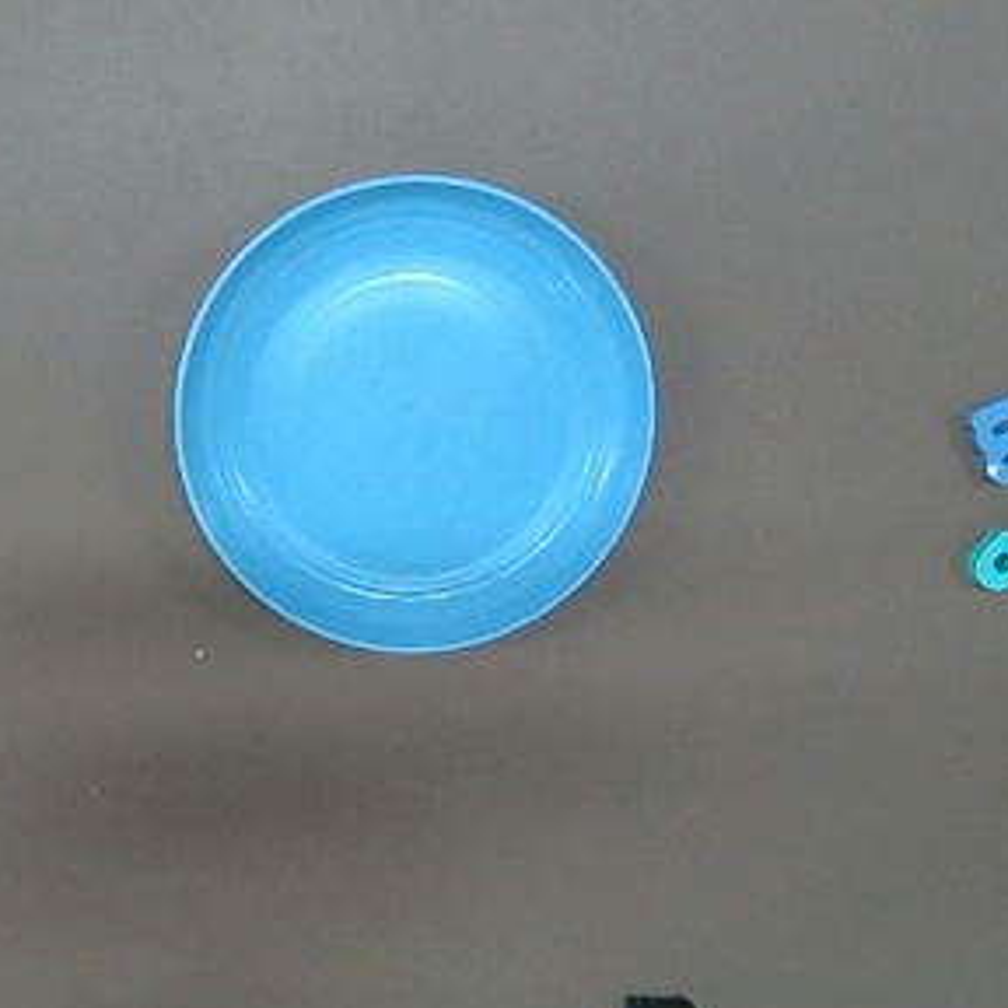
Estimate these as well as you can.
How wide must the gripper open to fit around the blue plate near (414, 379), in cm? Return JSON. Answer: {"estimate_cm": 19.6}
